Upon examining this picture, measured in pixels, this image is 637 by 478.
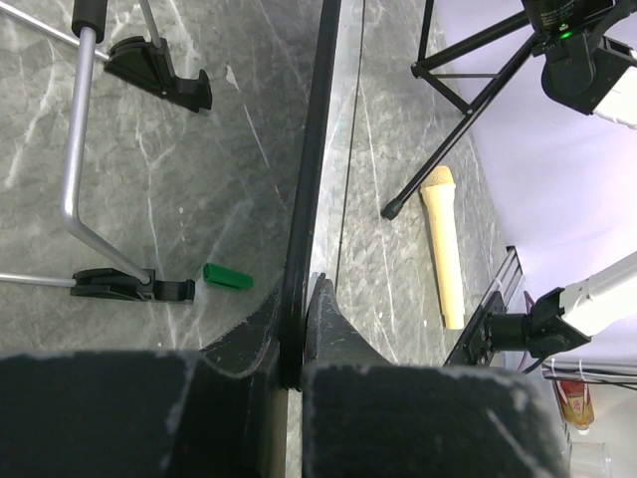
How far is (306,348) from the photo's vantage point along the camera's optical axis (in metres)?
0.081

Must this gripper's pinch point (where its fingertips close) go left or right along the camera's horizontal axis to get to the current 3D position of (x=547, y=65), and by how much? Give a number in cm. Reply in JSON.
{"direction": "right", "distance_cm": 23.6}

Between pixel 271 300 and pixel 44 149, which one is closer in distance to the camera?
pixel 271 300

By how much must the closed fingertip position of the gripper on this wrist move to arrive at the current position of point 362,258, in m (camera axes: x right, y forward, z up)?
(0.058, 0.295, -0.001)

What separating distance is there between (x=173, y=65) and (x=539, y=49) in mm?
375

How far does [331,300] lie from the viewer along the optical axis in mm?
117

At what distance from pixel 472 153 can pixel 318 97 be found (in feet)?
2.485

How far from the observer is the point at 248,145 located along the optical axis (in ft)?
1.129

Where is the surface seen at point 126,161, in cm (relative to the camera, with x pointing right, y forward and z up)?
(-12.9, 26.2, 5.4)

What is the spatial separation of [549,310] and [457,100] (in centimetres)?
34.7

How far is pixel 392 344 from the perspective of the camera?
461 mm

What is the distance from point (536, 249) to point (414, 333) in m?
0.521

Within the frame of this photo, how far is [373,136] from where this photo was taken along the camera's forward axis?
0.505m

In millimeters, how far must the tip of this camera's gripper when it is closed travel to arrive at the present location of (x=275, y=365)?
80

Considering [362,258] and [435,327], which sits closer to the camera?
[362,258]

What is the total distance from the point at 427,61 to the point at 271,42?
0.276 m

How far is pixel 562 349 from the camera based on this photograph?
57.6 centimetres

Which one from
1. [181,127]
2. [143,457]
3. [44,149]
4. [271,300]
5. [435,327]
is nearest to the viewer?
[143,457]

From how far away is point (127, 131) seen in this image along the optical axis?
0.265 metres

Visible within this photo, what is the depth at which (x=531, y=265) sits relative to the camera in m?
0.880

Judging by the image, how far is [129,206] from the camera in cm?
25.8

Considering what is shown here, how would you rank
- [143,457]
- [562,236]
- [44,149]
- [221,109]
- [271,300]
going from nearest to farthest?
[143,457]
[271,300]
[44,149]
[221,109]
[562,236]

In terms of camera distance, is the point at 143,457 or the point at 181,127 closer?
the point at 143,457

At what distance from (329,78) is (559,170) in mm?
829

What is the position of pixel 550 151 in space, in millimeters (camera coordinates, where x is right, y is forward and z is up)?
(469, 775, 180)

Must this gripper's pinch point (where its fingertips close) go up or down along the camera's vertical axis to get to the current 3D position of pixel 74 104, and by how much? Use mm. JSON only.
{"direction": "up", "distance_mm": 63}

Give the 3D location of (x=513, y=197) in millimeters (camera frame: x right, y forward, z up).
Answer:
(429, 847, 96)
